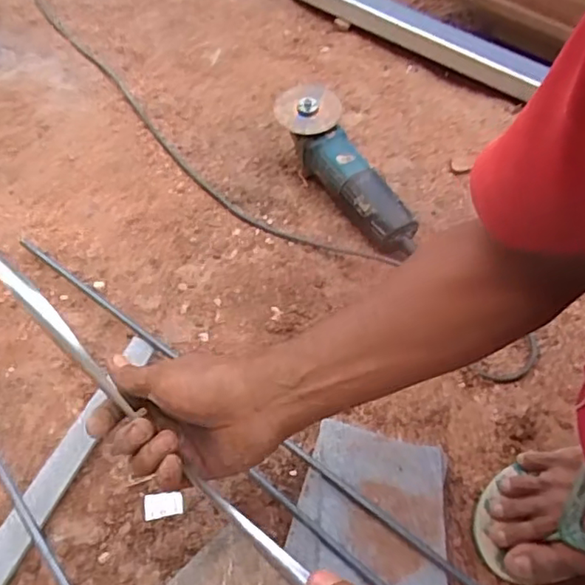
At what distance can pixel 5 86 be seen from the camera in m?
0.873

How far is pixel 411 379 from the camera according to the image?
424mm

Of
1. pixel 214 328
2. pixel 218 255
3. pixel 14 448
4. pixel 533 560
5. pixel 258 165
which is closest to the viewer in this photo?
pixel 533 560

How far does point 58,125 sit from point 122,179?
149mm

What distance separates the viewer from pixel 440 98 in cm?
96.9

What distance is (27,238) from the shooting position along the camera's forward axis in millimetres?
690

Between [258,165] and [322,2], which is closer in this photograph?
[258,165]

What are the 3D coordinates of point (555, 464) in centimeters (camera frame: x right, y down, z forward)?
(24.4, 15.9, 54.1)

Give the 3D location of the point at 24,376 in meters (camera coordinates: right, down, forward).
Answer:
(-0.269, 0.084, 0.592)

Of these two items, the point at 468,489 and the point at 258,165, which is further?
the point at 258,165

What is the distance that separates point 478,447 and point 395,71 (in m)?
0.701

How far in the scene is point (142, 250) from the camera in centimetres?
71.0

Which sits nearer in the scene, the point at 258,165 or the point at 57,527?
the point at 57,527

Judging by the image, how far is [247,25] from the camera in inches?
42.08

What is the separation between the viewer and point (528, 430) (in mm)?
592

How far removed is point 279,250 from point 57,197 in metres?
0.286

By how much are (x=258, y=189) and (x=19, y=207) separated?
0.303 m

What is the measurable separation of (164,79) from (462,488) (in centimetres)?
75.4

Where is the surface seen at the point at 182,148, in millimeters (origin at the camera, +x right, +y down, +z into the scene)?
(-159, -210, 855)

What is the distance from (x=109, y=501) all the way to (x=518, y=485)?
0.375 meters

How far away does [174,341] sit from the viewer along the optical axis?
0.636 m

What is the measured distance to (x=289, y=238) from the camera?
748 millimetres

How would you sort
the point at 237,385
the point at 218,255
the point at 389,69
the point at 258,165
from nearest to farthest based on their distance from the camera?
the point at 237,385 < the point at 218,255 < the point at 258,165 < the point at 389,69
